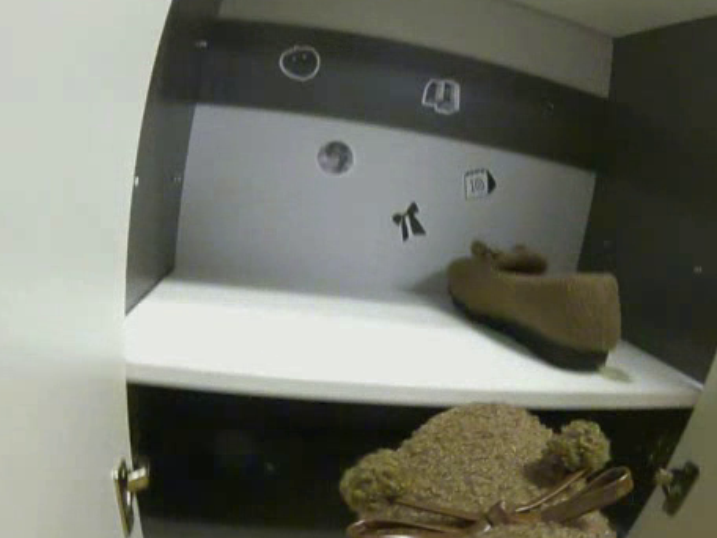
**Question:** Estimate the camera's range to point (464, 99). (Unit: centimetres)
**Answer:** About 55.0 cm

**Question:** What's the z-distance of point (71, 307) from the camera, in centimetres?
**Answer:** About 19.9 cm

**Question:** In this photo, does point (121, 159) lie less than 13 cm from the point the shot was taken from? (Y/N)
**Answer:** N

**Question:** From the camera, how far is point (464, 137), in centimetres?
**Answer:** About 56.0 cm

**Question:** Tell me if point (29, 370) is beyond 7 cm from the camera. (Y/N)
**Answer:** Y

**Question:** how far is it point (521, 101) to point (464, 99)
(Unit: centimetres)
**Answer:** About 7.2 cm

